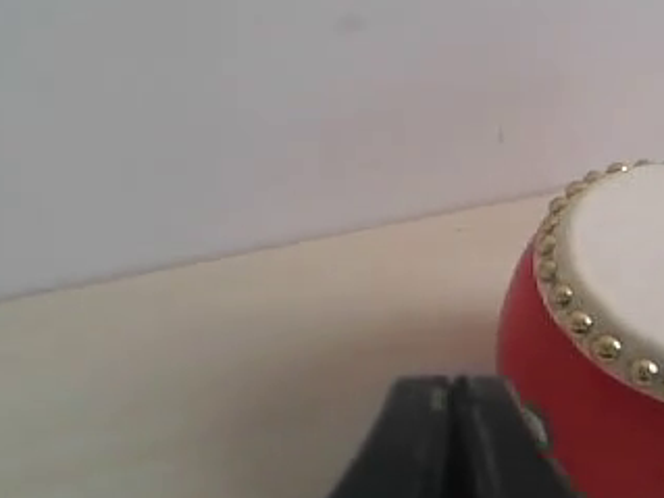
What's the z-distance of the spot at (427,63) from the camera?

46.9 centimetres

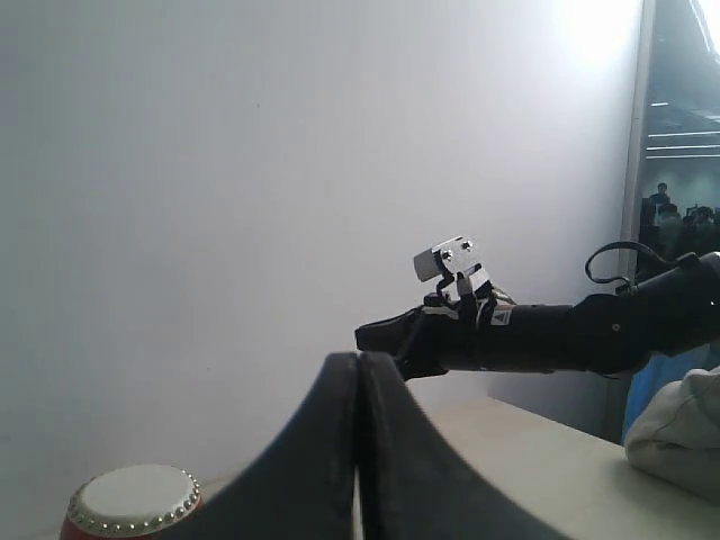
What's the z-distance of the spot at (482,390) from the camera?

118.6 centimetres

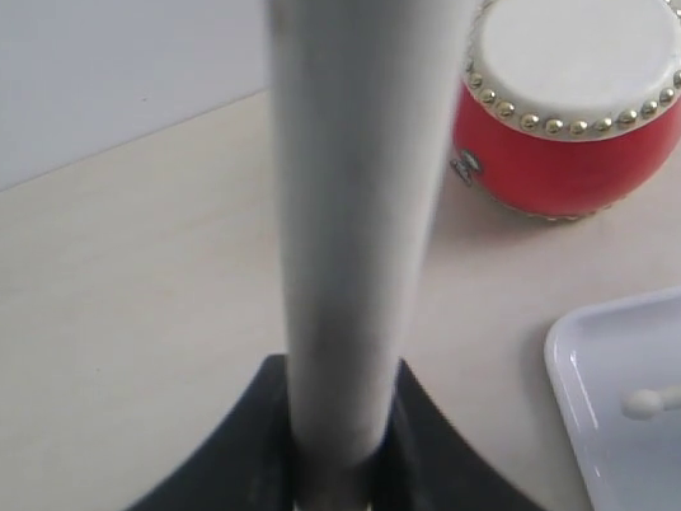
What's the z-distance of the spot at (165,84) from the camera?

48.0 centimetres

